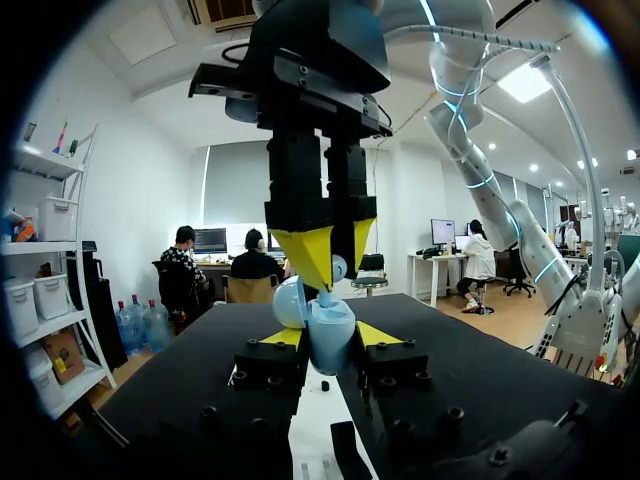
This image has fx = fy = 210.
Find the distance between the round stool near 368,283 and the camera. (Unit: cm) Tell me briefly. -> About 188.7 centimeters from the camera.
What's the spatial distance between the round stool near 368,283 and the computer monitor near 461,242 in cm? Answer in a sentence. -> It comes to 178.1 centimeters.
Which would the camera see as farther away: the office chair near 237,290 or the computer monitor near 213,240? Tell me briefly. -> The computer monitor, by depth.
